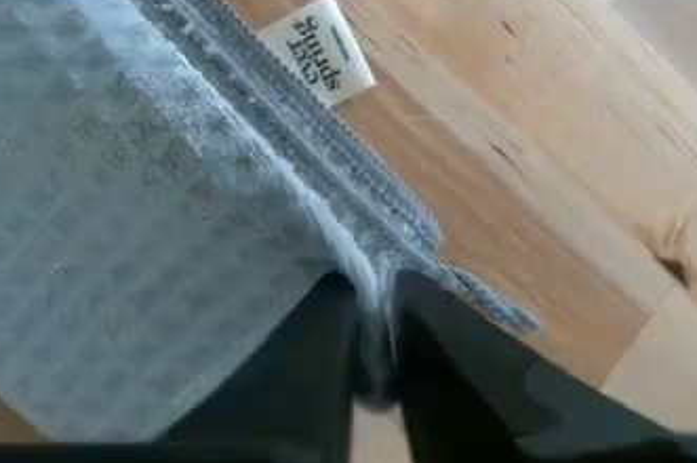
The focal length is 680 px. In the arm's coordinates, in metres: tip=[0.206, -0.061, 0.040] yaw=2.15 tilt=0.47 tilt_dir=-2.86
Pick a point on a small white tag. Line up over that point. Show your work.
Small white tag: pixel (310, 36)
Going straight down, the gripper lands at: (322, 280)
Error right in the picture: about -0.002 m
Error up in the picture: about 0.060 m
Picture right, in the arm's axes = (cos(yaw), sin(yaw)) = (cos(2.15), sin(2.15)) = (-0.547, 0.837)
Picture up, in the arm's axes = (-sin(yaw), cos(yaw)) = (-0.837, -0.547)
Move = error right * picture right + error up * picture up = -0.002 * (-0.547, 0.837) + 0.060 * (-0.837, -0.547) = (-0.049, -0.034) m
Target = tip + move = (0.206, -0.061) + (-0.049, -0.034) = (0.157, -0.095) m
Distance to move = sqrt((-0.049)^2 + (-0.034)^2) = 0.060 m
Lined up already (within 0.02 m)? 0.060 >= 0.02, so no
